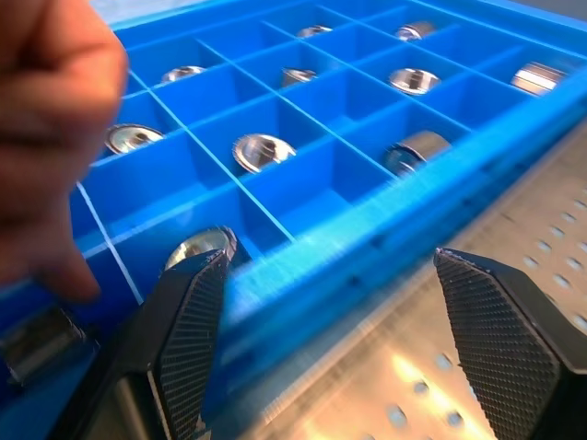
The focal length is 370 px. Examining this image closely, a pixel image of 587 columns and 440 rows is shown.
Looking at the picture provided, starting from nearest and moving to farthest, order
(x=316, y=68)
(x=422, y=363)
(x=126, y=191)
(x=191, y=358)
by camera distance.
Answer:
(x=191, y=358), (x=422, y=363), (x=126, y=191), (x=316, y=68)

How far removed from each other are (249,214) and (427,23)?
0.225 m

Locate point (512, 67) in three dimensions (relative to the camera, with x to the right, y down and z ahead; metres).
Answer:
(0.150, -0.104, 0.247)

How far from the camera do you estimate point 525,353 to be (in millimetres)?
66

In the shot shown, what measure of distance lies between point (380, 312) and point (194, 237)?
0.093 m

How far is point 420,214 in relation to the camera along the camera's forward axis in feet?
0.472

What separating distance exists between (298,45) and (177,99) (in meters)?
0.097

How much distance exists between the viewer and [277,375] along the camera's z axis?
0.502 ft

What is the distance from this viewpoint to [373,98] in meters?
0.235

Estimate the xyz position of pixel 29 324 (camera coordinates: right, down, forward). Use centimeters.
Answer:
(-9.7, 3.8, 13.1)

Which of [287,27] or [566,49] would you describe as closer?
[566,49]

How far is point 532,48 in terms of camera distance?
0.237 m

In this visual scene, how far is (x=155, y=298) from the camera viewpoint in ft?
0.231

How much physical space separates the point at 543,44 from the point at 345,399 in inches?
9.70

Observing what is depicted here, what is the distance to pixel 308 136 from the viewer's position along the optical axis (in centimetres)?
21.3

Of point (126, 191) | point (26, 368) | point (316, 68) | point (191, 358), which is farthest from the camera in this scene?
point (316, 68)

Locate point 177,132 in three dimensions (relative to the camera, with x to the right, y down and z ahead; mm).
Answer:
(-62, -47, 195)

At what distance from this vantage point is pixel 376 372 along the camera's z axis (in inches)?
6.04

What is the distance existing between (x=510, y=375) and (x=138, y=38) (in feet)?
0.922

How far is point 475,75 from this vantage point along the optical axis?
228 mm

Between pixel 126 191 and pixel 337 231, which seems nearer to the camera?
pixel 337 231

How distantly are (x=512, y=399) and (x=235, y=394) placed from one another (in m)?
0.109

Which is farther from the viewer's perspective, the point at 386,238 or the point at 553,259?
the point at 553,259
